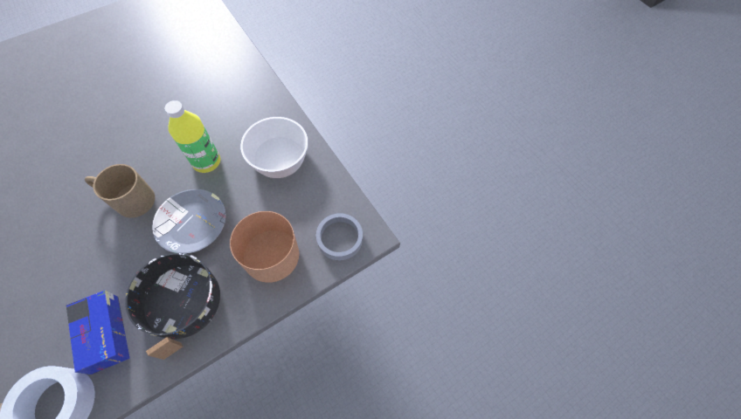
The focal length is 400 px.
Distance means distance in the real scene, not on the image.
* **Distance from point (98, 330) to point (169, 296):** 4.7 in
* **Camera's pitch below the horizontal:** 64 deg
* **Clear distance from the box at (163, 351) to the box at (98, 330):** 2.1 in
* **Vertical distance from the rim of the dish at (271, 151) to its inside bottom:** 2.0 in
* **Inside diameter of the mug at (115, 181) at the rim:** 3.0 in
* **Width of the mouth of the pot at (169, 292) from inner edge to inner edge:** 5.5 in
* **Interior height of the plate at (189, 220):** 0.5 in
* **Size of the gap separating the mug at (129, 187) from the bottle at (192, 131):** 3.6 in
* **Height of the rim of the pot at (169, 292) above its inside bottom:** 2.2 in
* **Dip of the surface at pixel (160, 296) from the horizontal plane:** 0 deg
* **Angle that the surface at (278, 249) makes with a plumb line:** 90 deg
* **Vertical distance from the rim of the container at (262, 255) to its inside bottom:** 3.3 in
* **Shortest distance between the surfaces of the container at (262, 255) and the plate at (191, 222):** 2.2 in
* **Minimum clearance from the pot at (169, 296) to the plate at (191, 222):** 0.6 in
